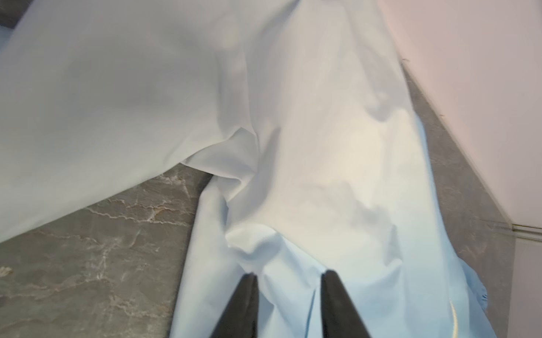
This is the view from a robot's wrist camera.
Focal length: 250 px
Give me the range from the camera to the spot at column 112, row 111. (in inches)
about 6 inches

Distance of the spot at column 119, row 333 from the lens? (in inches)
about 8 inches

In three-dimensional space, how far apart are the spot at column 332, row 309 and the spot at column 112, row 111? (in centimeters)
about 15 centimeters

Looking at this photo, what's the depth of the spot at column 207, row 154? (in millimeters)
about 189 millimeters

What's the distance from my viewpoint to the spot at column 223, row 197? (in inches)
about 8 inches

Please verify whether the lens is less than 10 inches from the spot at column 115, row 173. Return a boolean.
true

